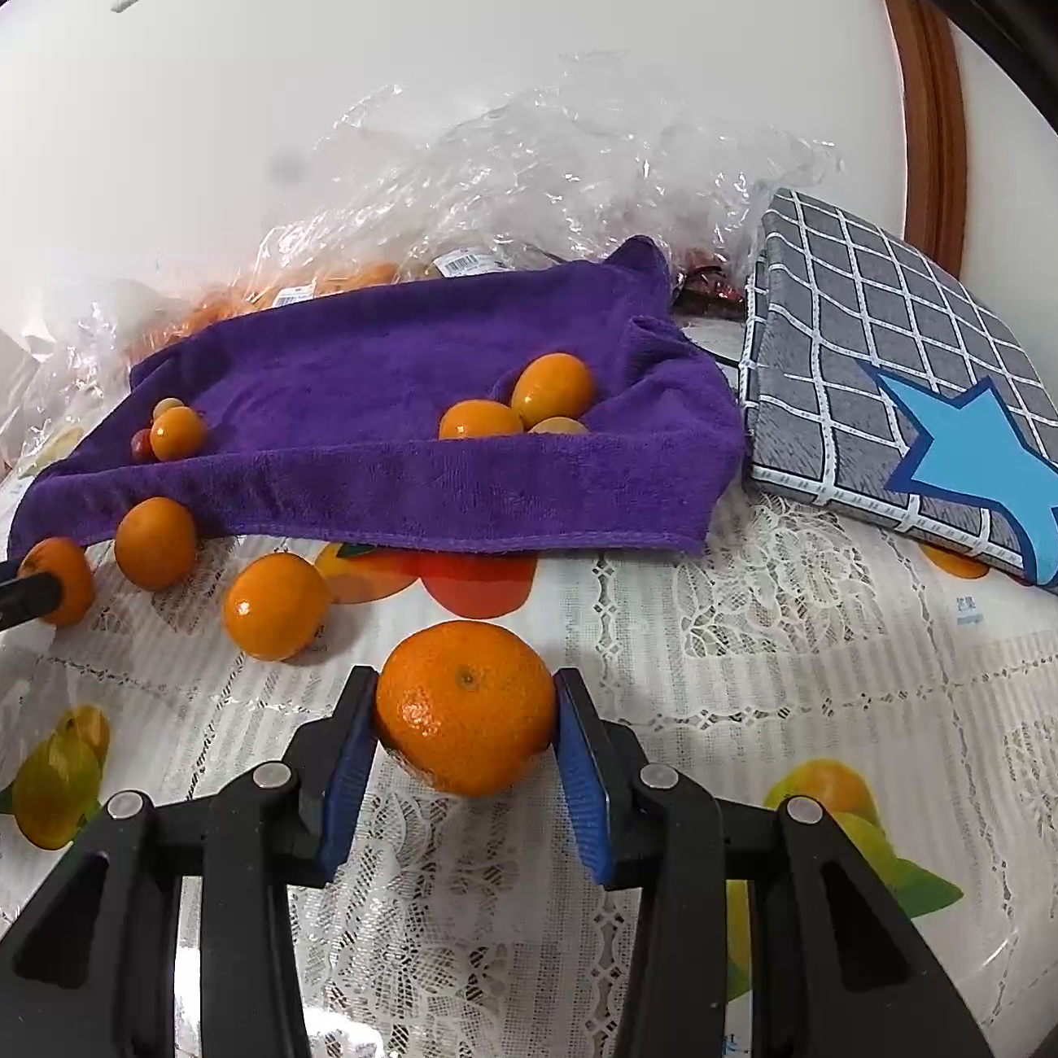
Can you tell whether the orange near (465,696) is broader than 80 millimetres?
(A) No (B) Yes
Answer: (A) No
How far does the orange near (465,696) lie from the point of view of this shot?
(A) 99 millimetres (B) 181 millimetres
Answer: (A) 99 millimetres
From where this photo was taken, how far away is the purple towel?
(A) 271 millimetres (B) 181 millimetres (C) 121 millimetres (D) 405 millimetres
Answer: (A) 271 millimetres
